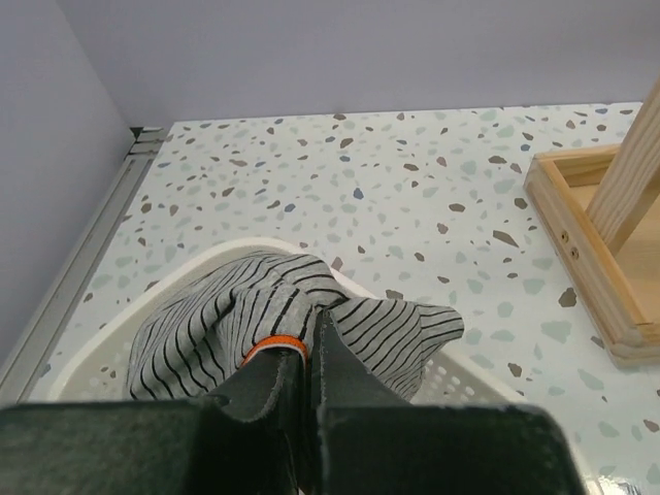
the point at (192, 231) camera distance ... 0.502 meters.
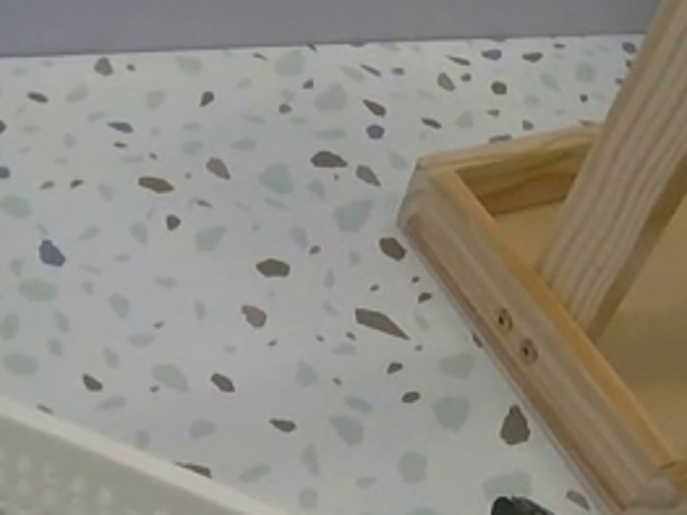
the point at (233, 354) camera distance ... 0.525 meters.
